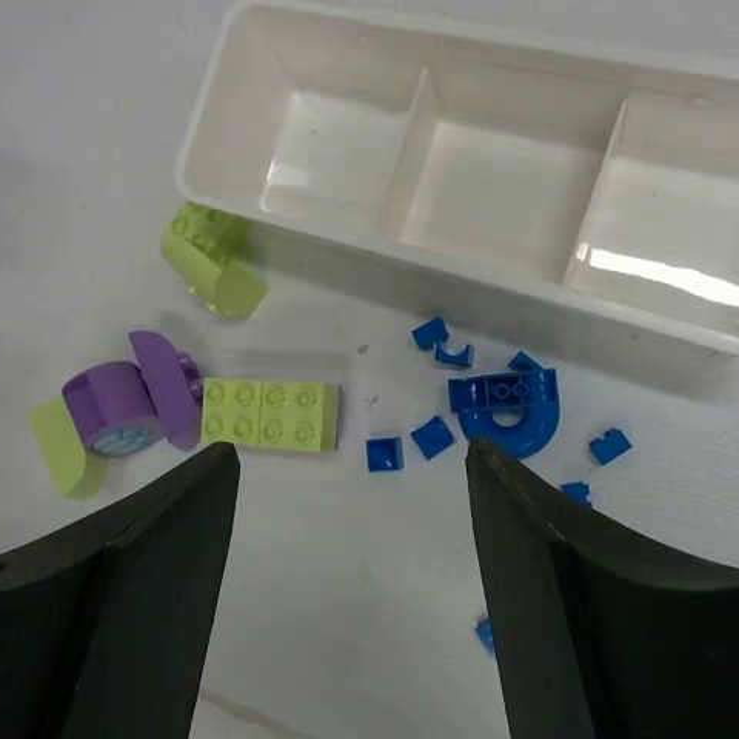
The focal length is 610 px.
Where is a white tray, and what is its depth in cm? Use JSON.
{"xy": [672, 196], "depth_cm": 26.8}
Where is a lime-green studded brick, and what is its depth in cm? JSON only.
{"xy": [231, 419], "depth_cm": 29.0}
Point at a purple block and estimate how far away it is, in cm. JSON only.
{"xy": [173, 377], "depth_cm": 31.0}
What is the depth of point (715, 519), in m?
0.26
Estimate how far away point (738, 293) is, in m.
0.26
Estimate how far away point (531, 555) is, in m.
0.09
